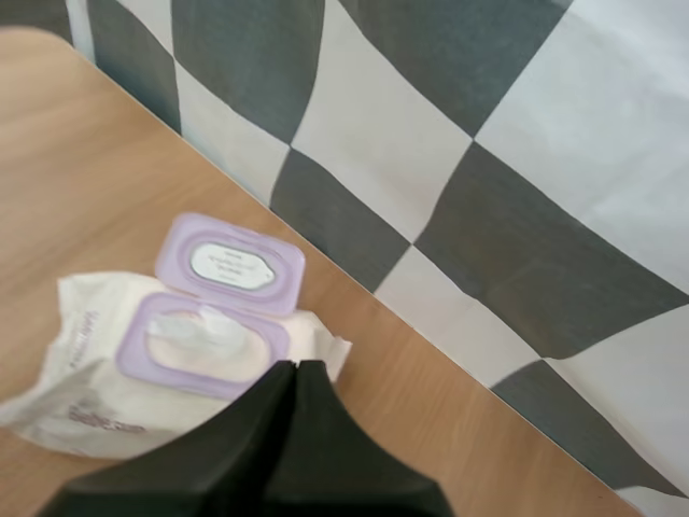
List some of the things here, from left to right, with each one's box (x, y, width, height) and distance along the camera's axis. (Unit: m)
- white wet wipes pack: [0, 273, 351, 186], 0.259 m
- black and white checkered cloth: [68, 0, 621, 516], 0.265 m

